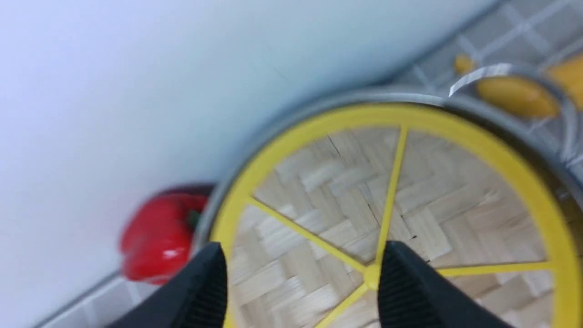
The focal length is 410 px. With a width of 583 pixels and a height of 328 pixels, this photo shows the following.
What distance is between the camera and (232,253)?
28.8 cm

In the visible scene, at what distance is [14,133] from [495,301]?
273 mm

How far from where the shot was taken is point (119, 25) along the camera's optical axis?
188mm

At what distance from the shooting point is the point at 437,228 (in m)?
0.249

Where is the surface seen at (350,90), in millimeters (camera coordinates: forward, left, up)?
(357, -50, 68)

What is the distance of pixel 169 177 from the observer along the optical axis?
0.311 meters

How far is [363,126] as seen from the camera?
0.938ft

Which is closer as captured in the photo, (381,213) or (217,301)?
(217,301)

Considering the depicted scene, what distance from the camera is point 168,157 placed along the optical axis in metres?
0.289

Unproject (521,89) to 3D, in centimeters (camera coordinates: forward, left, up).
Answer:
(34.3, -18.9, 6.6)

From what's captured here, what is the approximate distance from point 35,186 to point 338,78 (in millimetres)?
222

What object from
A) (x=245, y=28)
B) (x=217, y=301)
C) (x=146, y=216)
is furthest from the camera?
(x=146, y=216)

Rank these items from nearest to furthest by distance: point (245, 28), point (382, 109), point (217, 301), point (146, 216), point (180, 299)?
1. point (180, 299)
2. point (217, 301)
3. point (245, 28)
4. point (382, 109)
5. point (146, 216)

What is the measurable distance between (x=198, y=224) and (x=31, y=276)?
130 millimetres

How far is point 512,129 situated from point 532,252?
0.303 ft

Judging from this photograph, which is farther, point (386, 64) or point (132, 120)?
point (386, 64)

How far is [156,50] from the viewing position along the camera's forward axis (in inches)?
8.29

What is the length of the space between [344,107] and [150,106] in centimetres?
14.0

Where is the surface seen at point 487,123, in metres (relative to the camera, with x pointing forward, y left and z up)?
(0.297, -0.139, 0.033)

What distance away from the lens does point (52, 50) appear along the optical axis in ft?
0.592

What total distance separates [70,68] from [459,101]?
0.250 meters

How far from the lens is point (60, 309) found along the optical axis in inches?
15.38

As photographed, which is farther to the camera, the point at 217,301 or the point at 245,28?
the point at 245,28
